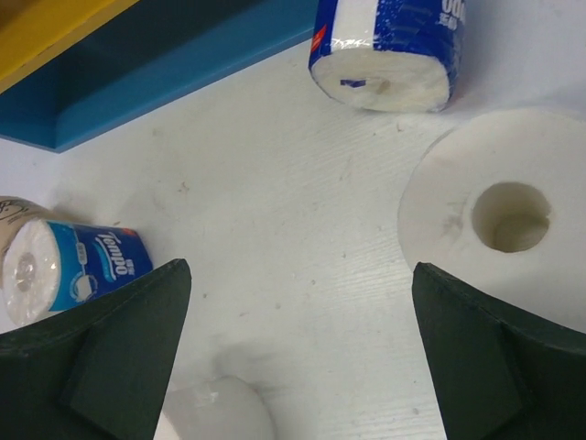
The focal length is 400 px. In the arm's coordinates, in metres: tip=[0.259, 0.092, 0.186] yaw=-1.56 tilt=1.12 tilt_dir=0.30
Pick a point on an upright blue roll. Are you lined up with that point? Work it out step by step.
Upright blue roll: at (70, 269)
Spot straight below the gripper: (427, 277)
Error right in the picture ≈ -0.316 m
Error up in the picture ≈ 0.009 m
Picture right, in the arm's axes = (cos(yaw), sin(yaw)) = (cos(-1.56), sin(-1.56)) = (0.011, -1.000)
Picture up, in the arm's axes = (-sin(yaw), cos(yaw)) = (1.000, 0.011)
Move = error right × picture right + error up × picture up = -0.316 × (0.011, -1.000) + 0.009 × (1.000, 0.011) = (0.006, 0.316) m
Goal = tip + move = (0.259, 0.092) + (0.006, 0.316) = (0.265, 0.408) m
Distance to move = √(0.006² + 0.316²) = 0.316 m
Lined up (within 0.02 m)? 0.316 ≥ 0.02, so no
